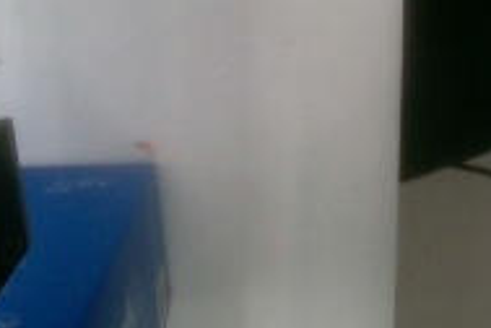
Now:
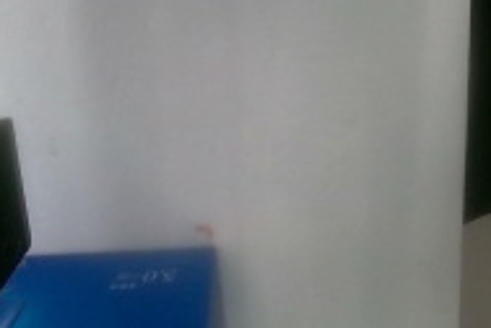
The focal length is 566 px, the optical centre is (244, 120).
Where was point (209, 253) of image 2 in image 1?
[149, 169]
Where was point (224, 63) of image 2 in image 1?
out of view
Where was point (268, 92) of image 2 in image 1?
[207, 8]
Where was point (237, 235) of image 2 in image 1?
[177, 153]
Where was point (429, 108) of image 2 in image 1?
[365, 30]
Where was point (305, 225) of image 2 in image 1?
[243, 145]
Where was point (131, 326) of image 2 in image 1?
[57, 221]
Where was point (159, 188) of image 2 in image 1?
[101, 103]
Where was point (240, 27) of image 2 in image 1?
out of view
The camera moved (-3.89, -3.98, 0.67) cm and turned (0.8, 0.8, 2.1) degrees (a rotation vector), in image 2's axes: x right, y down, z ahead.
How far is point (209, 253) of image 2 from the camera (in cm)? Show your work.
Match in image 1: (149, 169)
Lens distortion: small
With the camera's turn undone = (149, 169) rotated by (-0.8, -0.8, -2.1) degrees = (143, 181)
Parallax in y = 181 - 253 = -72 px
Pixels from centre = 181 - 120 = 61 px
Depth = (focal length · move down - pixels from centre · move ahead) / parallax = (566 · (-3.98) - 61 · 0.67) / (-72) = (-2252.68 - 40.87) / (-72) = -2293.55 / (-72) = 31.9 cm
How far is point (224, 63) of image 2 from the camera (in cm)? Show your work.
Match in image 1: out of view, so can't triangulate
Estimated depth ≈ 29.0 cm
